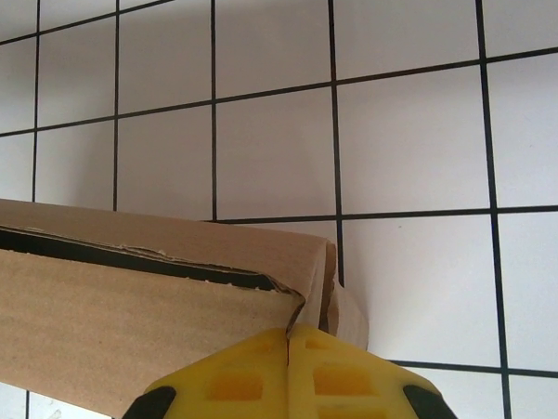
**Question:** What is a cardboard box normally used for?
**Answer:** Storing or shipping things

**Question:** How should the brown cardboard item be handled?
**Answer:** Hold it gently so the cardboard doesn't get crushed or torn.

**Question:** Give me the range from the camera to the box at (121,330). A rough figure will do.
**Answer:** 114 mm

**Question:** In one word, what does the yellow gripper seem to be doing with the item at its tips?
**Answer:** Grasping

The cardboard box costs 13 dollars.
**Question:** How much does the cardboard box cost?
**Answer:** The cardboard box costs 13 dollars.

